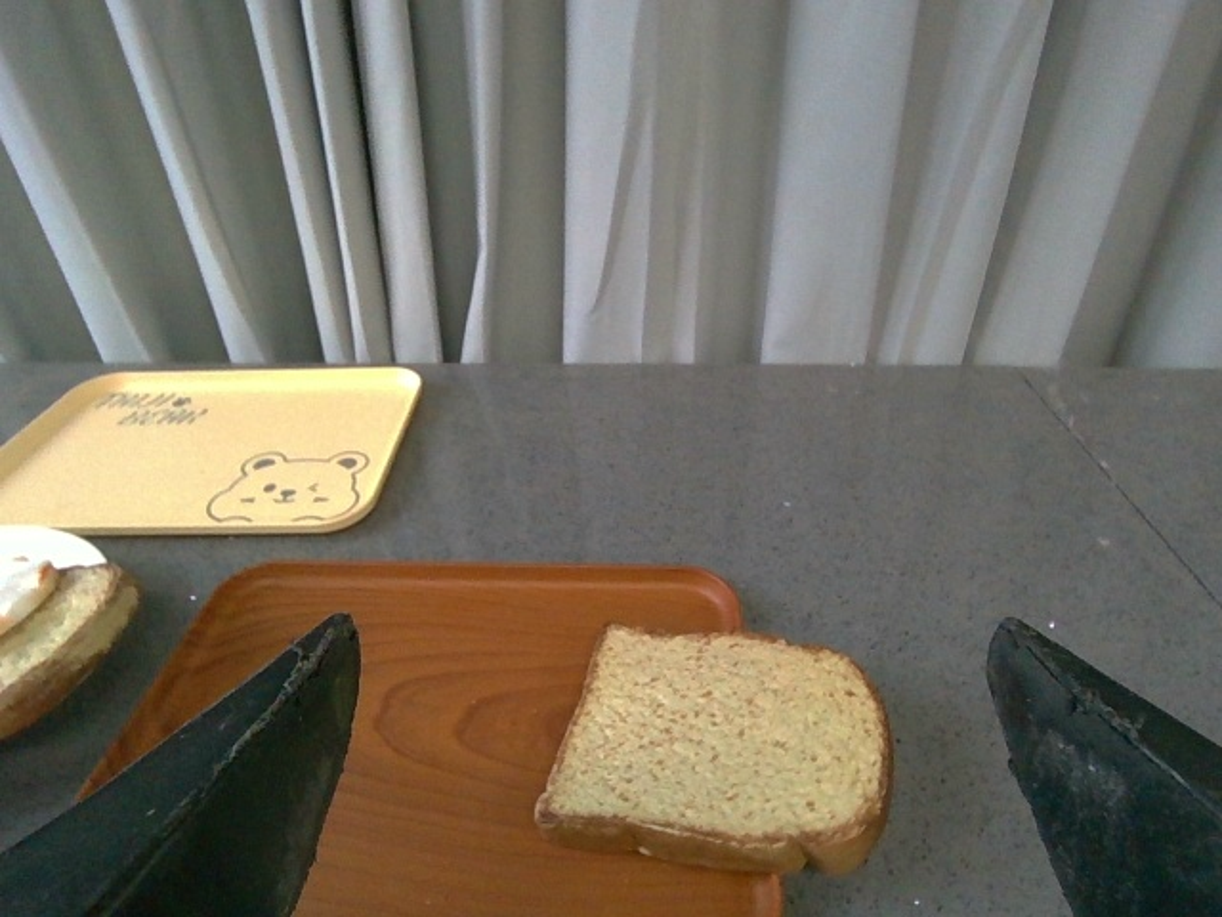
what is distance of the bread located at [718, 749] to the camera
Give it in m.
The bread located at [718, 749] sits about 0.332 m away.

Not the length, the width: how wide is the bread located at [718, 749]? Give it in m.
0.141 m wide.

Looking at this photo, what's the depth of the yellow tray located at [210, 449]? Give it in m.
Depth: 0.594 m.

